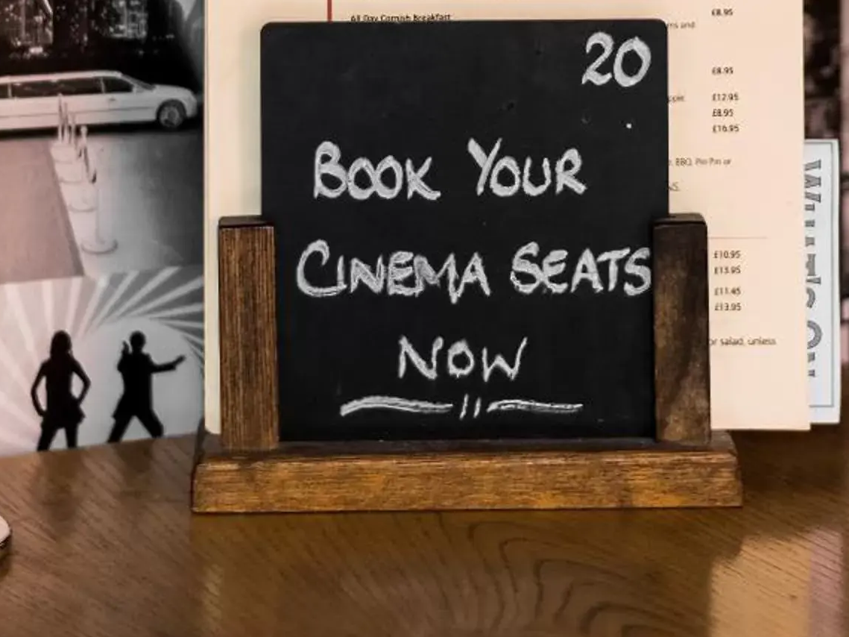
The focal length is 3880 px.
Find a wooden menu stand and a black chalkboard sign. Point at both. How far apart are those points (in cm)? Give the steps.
Wooden menu stand: pixel (462, 467), depth ≈ 133.9 cm
Black chalkboard sign: pixel (464, 225), depth ≈ 134.6 cm
Offset across the image ≈ 8.3 cm
Depth offset = 134.6 − 133.9 = 0.7 cm
Total distance = √(offset across the image² + depth offset²) = √(8.3² + 0.7²) = 8.3 cm
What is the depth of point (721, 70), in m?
1.395
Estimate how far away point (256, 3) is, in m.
1.383
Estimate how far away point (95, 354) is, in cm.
144.6
